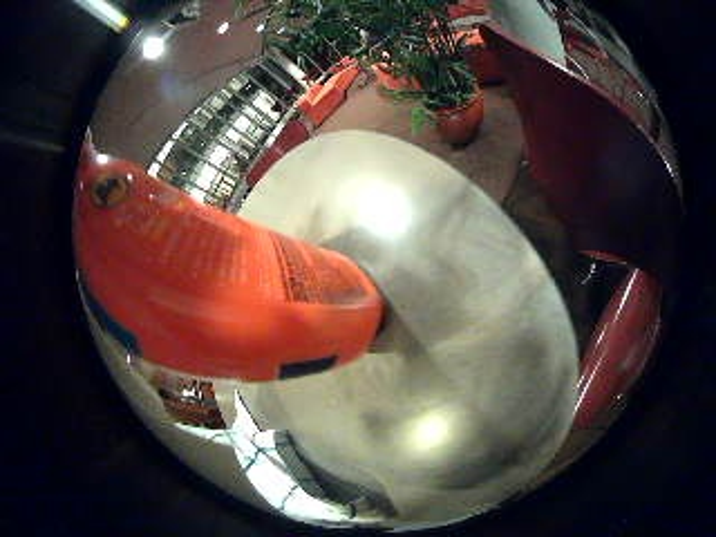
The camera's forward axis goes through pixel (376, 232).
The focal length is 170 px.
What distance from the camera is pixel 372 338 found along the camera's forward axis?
0.256 feet

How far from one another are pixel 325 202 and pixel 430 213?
110 millimetres

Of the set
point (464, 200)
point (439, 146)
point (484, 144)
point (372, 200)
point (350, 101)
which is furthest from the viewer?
point (350, 101)

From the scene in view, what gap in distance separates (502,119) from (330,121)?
3.079m

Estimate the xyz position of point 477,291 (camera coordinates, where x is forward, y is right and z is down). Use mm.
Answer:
(69, 47, 31)

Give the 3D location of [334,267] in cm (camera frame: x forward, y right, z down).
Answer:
(8.6, -2.3, 2.2)

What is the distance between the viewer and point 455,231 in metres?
0.086

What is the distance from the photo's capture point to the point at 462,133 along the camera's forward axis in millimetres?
900

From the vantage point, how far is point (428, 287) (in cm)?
8.3

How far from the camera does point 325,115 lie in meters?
3.518

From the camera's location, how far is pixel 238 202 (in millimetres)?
3664

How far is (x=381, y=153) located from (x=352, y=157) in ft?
0.130

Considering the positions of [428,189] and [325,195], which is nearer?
[428,189]

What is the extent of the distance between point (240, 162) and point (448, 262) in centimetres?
542.6

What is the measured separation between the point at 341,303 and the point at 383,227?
2.41 inches

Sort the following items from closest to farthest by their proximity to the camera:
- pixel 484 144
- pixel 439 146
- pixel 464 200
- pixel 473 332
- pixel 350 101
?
pixel 473 332 < pixel 464 200 < pixel 484 144 < pixel 439 146 < pixel 350 101

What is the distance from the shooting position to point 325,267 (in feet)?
0.260

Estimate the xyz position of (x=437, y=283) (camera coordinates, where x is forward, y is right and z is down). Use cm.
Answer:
(8.2, 3.0, 3.0)

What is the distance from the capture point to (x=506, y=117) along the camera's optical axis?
0.930m

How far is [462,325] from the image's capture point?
6.7cm

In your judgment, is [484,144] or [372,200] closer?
[372,200]

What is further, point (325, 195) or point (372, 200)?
point (325, 195)

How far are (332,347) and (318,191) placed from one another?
165mm
